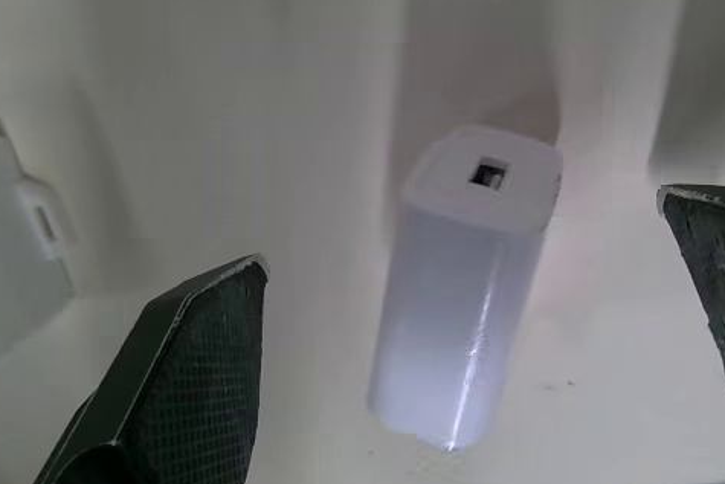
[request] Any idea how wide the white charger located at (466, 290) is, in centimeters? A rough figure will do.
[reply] Just about 2 cm.
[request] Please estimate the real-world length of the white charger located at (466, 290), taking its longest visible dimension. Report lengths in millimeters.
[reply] 55 mm or so.
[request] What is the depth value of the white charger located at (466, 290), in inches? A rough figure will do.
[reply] 4 in.
